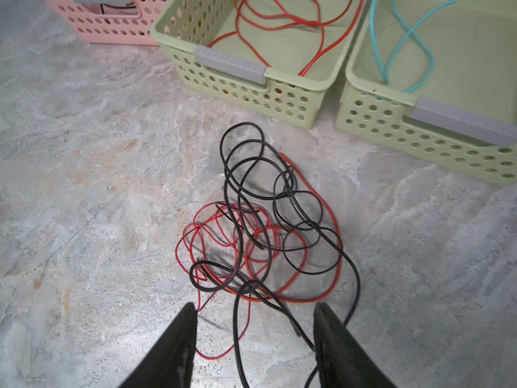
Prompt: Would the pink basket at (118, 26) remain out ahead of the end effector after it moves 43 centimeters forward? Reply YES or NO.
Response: NO

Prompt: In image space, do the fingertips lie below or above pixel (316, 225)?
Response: The fingertips appear below pixel (316, 225) in the picture.

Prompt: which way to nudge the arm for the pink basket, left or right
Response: I'd say left.

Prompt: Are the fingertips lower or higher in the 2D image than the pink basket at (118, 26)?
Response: The fingertips are lower in the 2D image.

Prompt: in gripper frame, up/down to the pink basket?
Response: Approximately 15 centimeters up.

